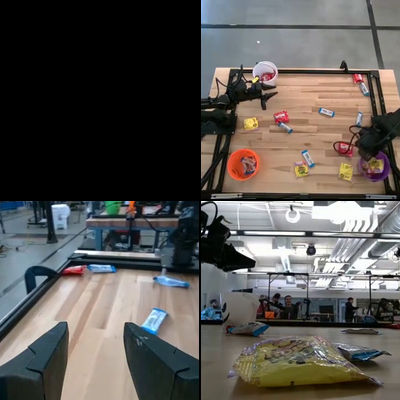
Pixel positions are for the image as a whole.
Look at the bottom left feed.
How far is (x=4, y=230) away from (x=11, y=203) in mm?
868

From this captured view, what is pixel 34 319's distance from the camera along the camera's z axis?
0.44 m

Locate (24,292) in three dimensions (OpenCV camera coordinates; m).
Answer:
(-0.919, -0.100, 2.418)

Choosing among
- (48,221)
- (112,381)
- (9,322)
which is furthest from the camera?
(48,221)

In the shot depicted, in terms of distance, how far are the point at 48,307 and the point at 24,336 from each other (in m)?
0.11

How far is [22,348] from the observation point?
0.36 metres

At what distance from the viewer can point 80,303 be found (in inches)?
19.50

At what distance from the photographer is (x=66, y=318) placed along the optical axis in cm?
44.1

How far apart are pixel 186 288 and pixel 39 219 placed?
588.2 centimetres

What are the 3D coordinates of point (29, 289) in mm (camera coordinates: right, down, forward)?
(-216, -35, 605)

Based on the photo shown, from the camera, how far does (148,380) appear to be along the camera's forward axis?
7.9 centimetres

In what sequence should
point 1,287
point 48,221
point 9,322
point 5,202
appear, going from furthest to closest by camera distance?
point 5,202 → point 48,221 → point 1,287 → point 9,322

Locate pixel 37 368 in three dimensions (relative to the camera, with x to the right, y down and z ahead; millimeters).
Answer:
(-18, 20, 58)

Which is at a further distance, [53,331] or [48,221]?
[48,221]

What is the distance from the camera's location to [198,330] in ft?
1.34

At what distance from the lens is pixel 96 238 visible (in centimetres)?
173.0

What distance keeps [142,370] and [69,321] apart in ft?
1.17

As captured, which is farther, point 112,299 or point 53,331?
point 112,299

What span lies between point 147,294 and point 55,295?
0.783 feet

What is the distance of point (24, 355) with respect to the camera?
65 mm

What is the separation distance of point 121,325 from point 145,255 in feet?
1.42

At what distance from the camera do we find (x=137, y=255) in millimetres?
788
